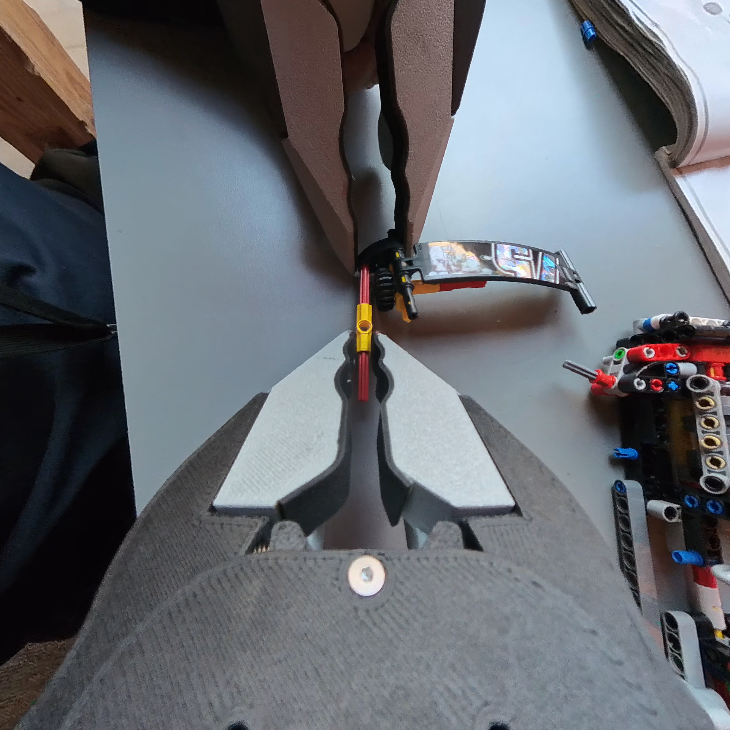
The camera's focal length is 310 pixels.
Q1. Tell me the distance from the viewpoint to the spot at pixel <79, 280>. Report lengths in centimetres. Answer in JSON.
A1. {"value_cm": 18.5}

Q2. From the camera, how far is the spot at pixel <696, 300>? Report lengths in centimetres. Answer in JSON.
A2. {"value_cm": 17.6}

Q3. The spot at pixel <696, 300> and the spot at pixel <142, 394>: distance? Report lengths in centimetres. Answer in JSON.
A3. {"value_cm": 30.6}

Q4. Find the depth of the spot at pixel <23, 181>. Report lengths in centimetres. Answer in JSON.
A4. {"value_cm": 19.6}

Q5. What's the depth of the spot at pixel <142, 394> in this frame? Report lengths in centimetres. Answer in JSON.
A5. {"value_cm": 15.2}

Q6. What's the camera depth reading for the spot at pixel <581, 283>? Report lengths in centimetres. Answer in JSON.
A6. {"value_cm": 15.4}

